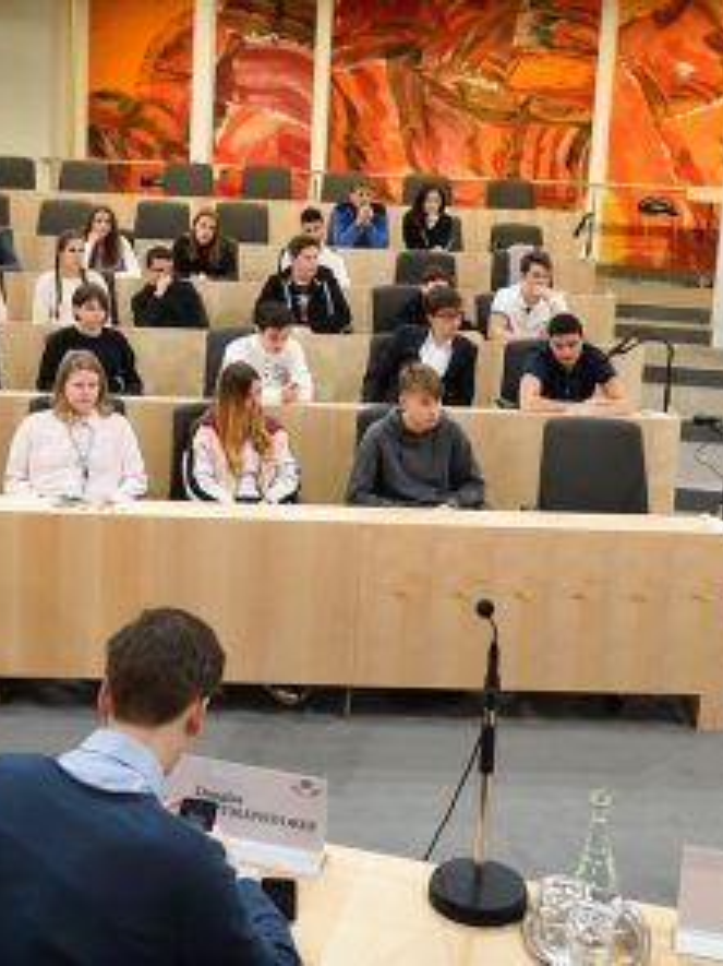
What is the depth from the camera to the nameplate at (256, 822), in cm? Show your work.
Opposite edges: (167, 801), (326, 829)
Actual span across the view ≈ 28.0 cm
Span in the image = √((326 − 167)² + (829 − 801)²) = 161 px
Focal length ≈ 1560 px
Distance = focal length × actual span / span in the image = 1560 × 28.0 / 161 = 271.3 cm
